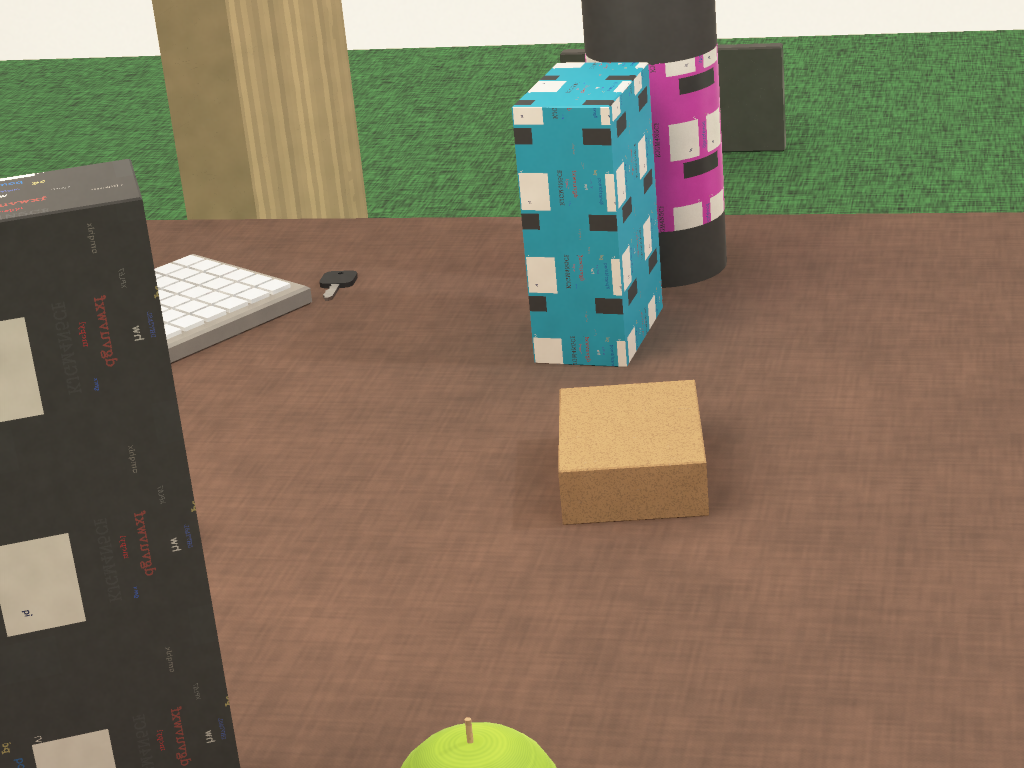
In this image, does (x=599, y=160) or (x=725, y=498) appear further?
(x=599, y=160)

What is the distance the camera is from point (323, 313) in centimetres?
133.0

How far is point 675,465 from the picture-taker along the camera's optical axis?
3.294 ft

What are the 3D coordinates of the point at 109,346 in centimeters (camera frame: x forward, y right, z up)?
(70.5, -14.6, 1.4)

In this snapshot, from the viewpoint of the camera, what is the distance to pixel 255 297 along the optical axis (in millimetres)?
1322

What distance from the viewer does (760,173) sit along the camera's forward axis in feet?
14.313

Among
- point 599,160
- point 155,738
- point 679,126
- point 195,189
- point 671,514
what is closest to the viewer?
point 155,738

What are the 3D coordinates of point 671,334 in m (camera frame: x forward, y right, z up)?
(1.243, 0.102, 0.032)

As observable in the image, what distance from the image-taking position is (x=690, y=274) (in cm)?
131.8

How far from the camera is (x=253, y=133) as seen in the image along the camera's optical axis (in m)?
3.271

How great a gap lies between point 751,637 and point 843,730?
0.280ft

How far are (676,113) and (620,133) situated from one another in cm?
12.1

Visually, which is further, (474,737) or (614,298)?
(614,298)

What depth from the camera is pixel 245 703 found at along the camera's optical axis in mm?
890

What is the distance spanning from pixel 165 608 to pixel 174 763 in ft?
0.231

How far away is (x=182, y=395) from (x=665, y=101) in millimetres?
364

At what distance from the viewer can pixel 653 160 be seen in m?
1.242

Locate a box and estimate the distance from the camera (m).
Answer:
(631,453), 1.019 m
